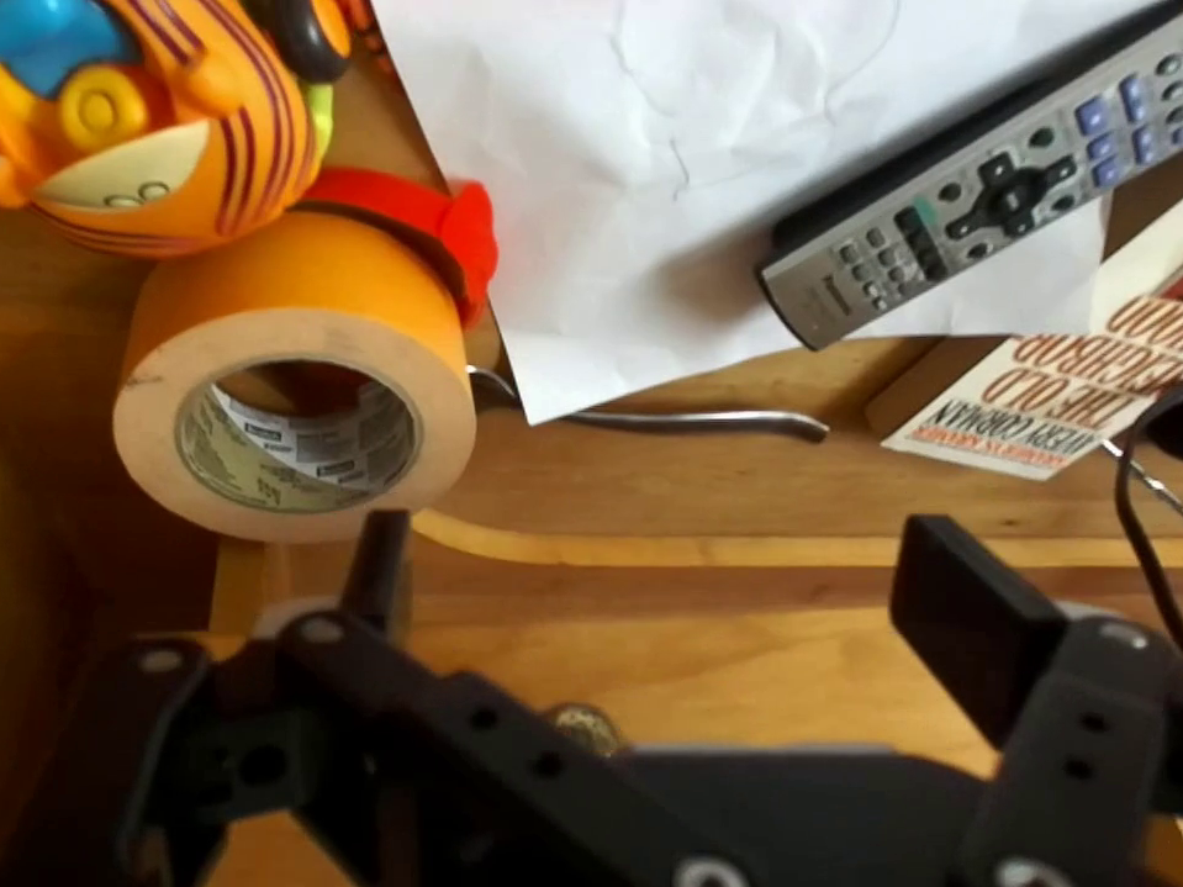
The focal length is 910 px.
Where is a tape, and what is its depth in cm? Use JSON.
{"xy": [300, 322], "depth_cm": 26.1}
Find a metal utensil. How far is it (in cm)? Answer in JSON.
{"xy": [787, 423], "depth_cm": 39.8}
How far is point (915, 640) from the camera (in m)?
0.153
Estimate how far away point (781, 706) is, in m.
0.493
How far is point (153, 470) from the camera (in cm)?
30.3
